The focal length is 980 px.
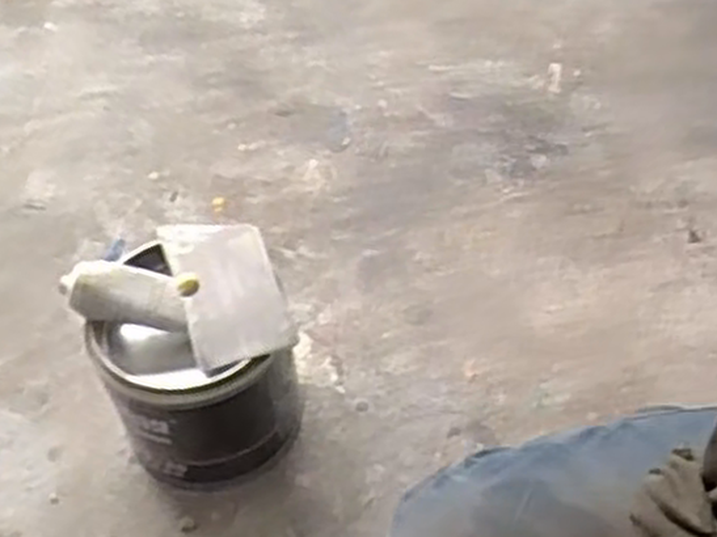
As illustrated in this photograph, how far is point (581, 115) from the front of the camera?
3.588ft

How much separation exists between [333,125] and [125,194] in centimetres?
23.8

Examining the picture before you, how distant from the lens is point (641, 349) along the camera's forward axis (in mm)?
907

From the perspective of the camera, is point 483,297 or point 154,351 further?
point 483,297

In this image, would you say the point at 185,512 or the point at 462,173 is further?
the point at 462,173

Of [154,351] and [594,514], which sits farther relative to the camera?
[154,351]

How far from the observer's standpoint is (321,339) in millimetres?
924

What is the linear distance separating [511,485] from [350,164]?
1.968ft

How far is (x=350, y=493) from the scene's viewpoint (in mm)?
839

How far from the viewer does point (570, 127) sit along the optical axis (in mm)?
1083

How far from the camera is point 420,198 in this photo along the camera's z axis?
3.372 ft

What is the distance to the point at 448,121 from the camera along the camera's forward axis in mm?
1092

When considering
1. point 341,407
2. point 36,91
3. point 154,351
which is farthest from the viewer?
point 36,91

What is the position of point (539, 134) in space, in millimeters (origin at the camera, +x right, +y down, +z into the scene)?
(200, -148, 1078)

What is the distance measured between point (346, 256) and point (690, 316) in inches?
13.33

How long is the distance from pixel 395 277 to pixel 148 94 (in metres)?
0.37

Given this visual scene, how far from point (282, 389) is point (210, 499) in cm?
11.7

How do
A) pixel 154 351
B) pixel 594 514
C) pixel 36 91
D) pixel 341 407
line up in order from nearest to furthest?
pixel 594 514 < pixel 154 351 < pixel 341 407 < pixel 36 91

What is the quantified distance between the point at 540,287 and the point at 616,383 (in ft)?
0.41

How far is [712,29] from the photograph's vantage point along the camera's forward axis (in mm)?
1159

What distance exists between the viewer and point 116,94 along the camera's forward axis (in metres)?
1.11

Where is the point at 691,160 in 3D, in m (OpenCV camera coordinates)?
(0.359, -0.117, 1.046)

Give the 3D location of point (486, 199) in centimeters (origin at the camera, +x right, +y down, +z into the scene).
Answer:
(13.5, -7.2, 102.7)
